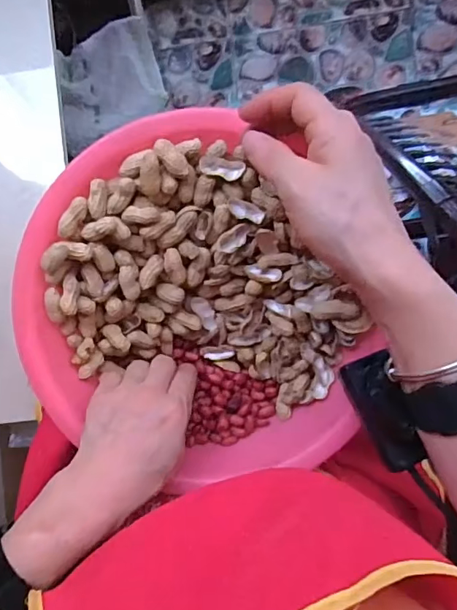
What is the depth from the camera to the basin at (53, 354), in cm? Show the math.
Opposite edges: (96, 141), (226, 480)
Real size across the line of sight ≈ 27.3 cm
Size in pixels = sqrt((226 - 96)^2 + (480 - 141)^2) = 363 px
Focal length ≈ 490 px
Depth = focal length * real size / size in pixels = 490 * 27.3 / 363 = 36.9 cm
